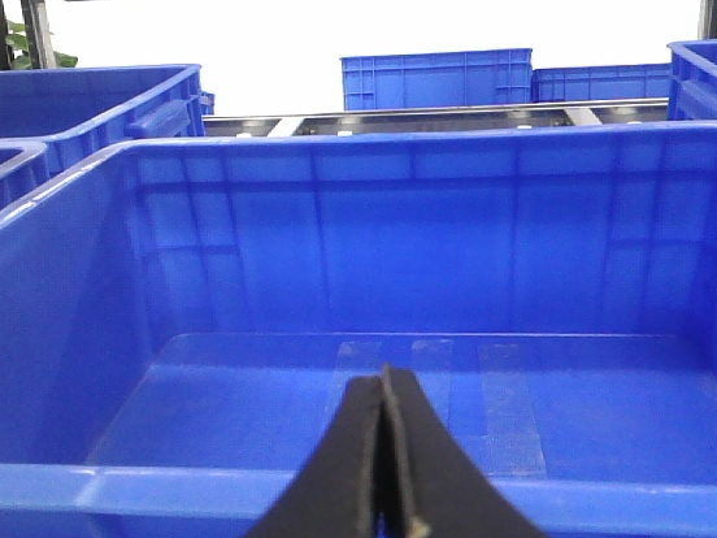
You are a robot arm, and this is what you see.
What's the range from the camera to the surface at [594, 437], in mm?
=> around 394 millimetres
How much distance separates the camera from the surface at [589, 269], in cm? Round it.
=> around 46 centimetres
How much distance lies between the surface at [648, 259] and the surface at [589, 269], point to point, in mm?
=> around 41 millimetres
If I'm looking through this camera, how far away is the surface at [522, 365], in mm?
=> around 458 millimetres
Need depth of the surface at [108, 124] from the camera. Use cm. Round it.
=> around 54 centimetres
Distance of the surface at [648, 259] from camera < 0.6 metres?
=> yes
